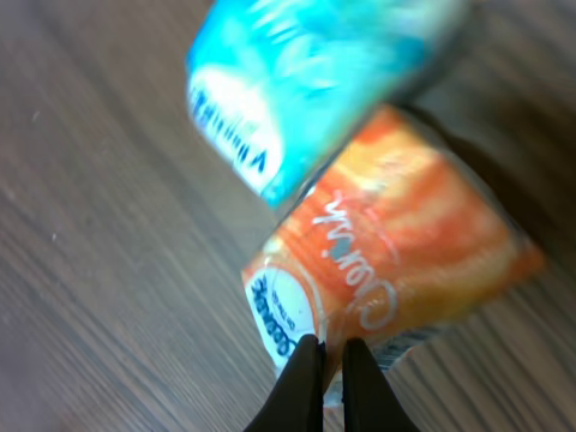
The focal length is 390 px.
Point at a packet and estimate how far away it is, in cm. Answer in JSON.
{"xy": [396, 247], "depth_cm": 8.9}
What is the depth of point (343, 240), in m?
0.09
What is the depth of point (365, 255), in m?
0.09
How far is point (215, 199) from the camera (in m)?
0.15
